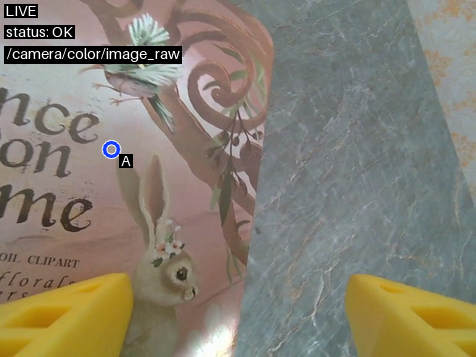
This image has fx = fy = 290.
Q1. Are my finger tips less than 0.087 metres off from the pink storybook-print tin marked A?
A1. yes

